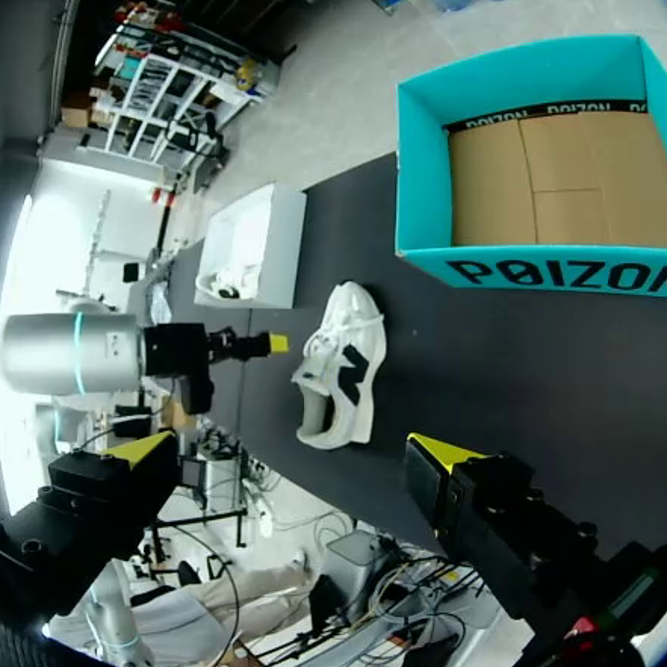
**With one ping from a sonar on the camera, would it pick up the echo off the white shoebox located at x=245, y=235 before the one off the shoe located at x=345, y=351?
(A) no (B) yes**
(A) no

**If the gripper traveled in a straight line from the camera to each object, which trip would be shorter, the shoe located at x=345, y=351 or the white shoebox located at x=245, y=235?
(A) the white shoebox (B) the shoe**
(B) the shoe

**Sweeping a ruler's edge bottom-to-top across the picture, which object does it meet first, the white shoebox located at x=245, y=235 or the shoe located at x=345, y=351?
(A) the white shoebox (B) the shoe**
(B) the shoe

